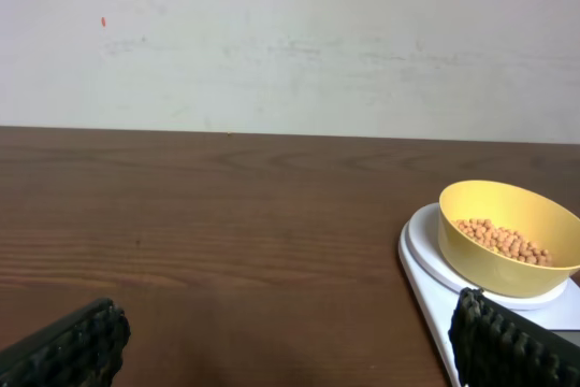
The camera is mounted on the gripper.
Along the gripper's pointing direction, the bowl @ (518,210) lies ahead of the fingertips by 22.5 centimeters.
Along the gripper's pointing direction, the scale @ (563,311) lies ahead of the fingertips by 14.6 centimeters.
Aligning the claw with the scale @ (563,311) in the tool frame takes 22.8 centimeters to the right and 14.2 centimeters down.
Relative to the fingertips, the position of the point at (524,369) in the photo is lower.
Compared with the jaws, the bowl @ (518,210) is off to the right.
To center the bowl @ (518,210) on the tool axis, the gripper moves 22.1 centimeters to the right and 8.9 centimeters down.
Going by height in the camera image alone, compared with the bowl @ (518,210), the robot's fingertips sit lower.
